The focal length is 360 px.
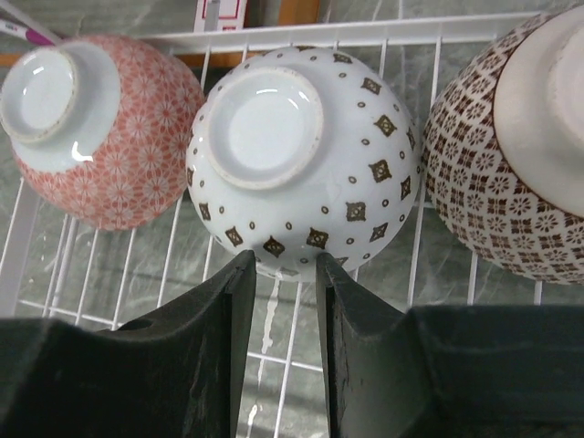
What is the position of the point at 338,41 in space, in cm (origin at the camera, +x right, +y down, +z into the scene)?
(2.1, -9.6, 19.5)

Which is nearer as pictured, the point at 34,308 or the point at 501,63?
the point at 501,63

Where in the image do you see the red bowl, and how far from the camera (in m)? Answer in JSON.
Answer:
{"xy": [96, 128], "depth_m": 0.169}

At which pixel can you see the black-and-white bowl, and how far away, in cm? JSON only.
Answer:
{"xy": [301, 155], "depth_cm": 12.9}

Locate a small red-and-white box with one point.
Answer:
[223, 13]

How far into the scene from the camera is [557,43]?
0.111 m

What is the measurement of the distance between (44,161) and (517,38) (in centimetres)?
21.1

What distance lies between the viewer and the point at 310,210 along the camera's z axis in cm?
13.7

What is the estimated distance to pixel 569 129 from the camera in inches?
4.12

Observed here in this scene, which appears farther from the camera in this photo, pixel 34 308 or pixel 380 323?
pixel 34 308

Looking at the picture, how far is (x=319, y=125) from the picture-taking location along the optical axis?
12.6cm

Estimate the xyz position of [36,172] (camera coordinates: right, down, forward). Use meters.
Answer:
(-0.133, -0.023, 0.180)

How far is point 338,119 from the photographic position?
0.438ft

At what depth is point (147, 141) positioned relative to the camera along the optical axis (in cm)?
17.8

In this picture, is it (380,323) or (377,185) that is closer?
(380,323)

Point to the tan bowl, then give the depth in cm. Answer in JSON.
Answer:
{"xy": [511, 155], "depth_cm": 11.7}

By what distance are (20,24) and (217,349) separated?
39.6 cm

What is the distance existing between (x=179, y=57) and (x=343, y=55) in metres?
0.127

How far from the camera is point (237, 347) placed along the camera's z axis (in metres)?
0.095

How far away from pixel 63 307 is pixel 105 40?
200 millimetres

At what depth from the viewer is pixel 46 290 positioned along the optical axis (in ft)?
0.914
